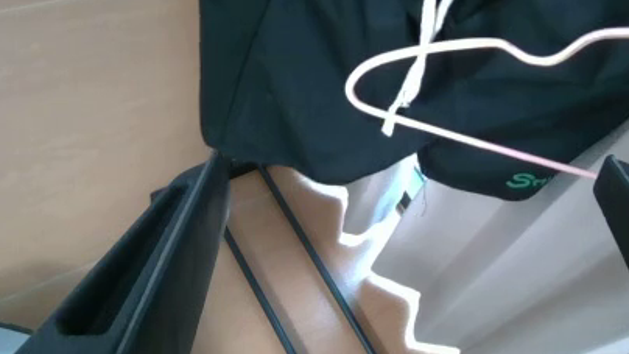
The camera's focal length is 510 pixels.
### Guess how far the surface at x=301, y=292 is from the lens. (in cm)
It's 120.0 cm away.

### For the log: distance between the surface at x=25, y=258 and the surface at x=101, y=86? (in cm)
Around 49.8 cm.

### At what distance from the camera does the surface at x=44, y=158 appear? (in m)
Maybe 1.329 m.

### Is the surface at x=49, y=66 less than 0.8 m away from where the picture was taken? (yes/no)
no

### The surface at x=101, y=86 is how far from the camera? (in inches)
I'd say 57.0 in.

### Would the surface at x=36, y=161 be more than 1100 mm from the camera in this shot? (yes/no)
yes

